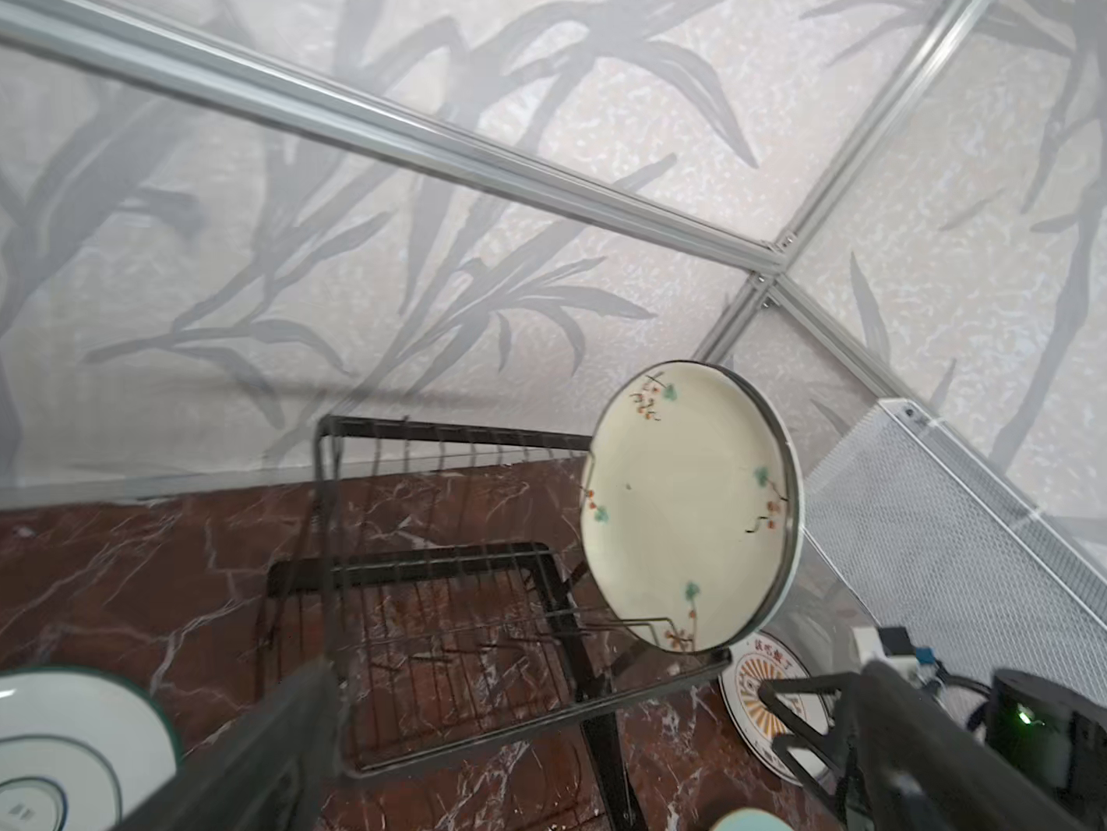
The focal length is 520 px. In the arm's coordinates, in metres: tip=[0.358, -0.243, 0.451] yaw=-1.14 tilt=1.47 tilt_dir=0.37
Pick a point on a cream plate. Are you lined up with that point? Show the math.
Cream plate: pixel (692, 512)
Going straight down, the gripper lands: below the picture
Offset right in the picture: about 0.155 m
Offset up in the picture: about 0.226 m
Picture right, in the arm's axes = (cos(yaw), sin(yaw)) = (cos(-1.14), sin(-1.14)) = (0.418, -0.909)
Picture up, in the arm's axes = (-sin(yaw), cos(yaw)) = (0.909, 0.418)
Move = offset right * picture right + offset up * picture up = 0.155 * (0.418, -0.909) + 0.226 * (0.909, 0.418) = (0.270, -0.046) m
Goal = tip + move = (0.358, -0.243) + (0.270, -0.046) = (0.628, -0.289) m
Distance to move = sqrt(0.270^2 + (-0.046)^2) = 0.274 m
Lined up (within 0.02 m)? 0.274 >= 0.02, so no
